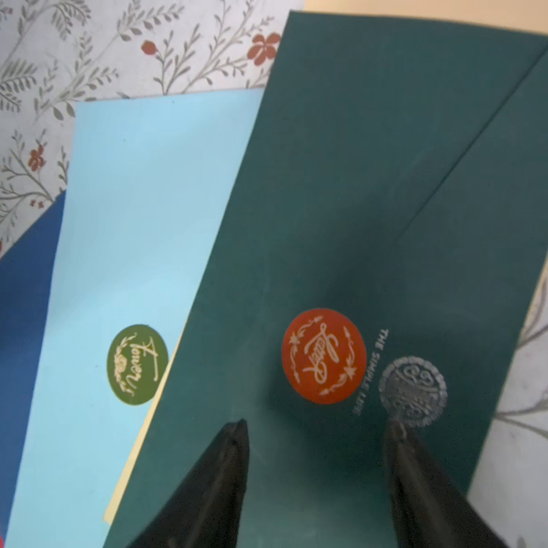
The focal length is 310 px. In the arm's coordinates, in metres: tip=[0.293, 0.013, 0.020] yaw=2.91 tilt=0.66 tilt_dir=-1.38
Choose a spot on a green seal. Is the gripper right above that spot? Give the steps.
Green seal: pixel (137, 364)
Where the gripper would land: (328, 429)
Gap right in the picture: about -0.086 m
Gap up in the picture: about 0.017 m
Picture right, in the arm's axes = (cos(yaw), sin(yaw)) = (cos(2.91), sin(2.91)) = (-0.973, 0.230)
Picture up, in the arm's axes = (-sin(yaw), cos(yaw)) = (-0.230, -0.973)
Move = gap right * picture right + gap up * picture up = -0.086 * (-0.973, 0.230) + 0.017 * (-0.230, -0.973) = (0.080, -0.036) m
Goal = tip + move = (0.293, 0.013) + (0.080, -0.036) = (0.373, -0.023) m
Distance to move = sqrt(0.080^2 + (-0.036)^2) = 0.088 m
Lined up (within 0.02 m)? 0.088 >= 0.02, so no
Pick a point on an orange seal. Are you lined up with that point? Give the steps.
Orange seal: pixel (323, 355)
Where the gripper would land: (328, 429)
Gap right in the picture: about -0.001 m
Gap up in the picture: about 0.023 m
Picture right, in the arm's axes = (cos(yaw), sin(yaw)) = (cos(2.91), sin(2.91)) = (-0.973, 0.230)
Picture up, in the arm's axes = (-sin(yaw), cos(yaw)) = (-0.230, -0.973)
Move = gap right * picture right + gap up * picture up = -0.001 * (-0.973, 0.230) + 0.023 * (-0.230, -0.973) = (-0.004, -0.023) m
Goal = tip + move = (0.293, 0.013) + (-0.004, -0.023) = (0.289, -0.010) m
Distance to move = sqrt((-0.004)^2 + (-0.023)^2) = 0.023 m
Lined up (within 0.02 m)? 0.023 >= 0.02, so no
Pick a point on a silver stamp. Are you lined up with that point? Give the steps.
Silver stamp: pixel (412, 391)
Where the gripper would land: (328, 429)
Gap right in the picture: about 0.029 m
Gap up in the picture: about 0.014 m
Picture right, in the arm's axes = (cos(yaw), sin(yaw)) = (cos(2.91), sin(2.91)) = (-0.973, 0.230)
Picture up, in the arm's axes = (-sin(yaw), cos(yaw)) = (-0.230, -0.973)
Move = gap right * picture right + gap up * picture up = 0.029 * (-0.973, 0.230) + 0.014 * (-0.230, -0.973) = (-0.031, -0.007) m
Goal = tip + move = (0.293, 0.013) + (-0.031, -0.007) = (0.262, 0.006) m
Distance to move = sqrt((-0.031)^2 + (-0.007)^2) = 0.032 m
Lined up (within 0.02 m)? 0.032 >= 0.02, so no
